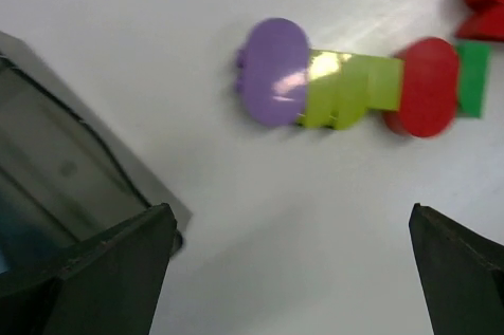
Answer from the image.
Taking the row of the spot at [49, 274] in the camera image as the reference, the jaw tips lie above it.
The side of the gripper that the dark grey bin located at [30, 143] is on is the left.
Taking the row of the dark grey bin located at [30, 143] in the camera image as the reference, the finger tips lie below it.
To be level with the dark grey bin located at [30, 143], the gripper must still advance 95 millimetres.
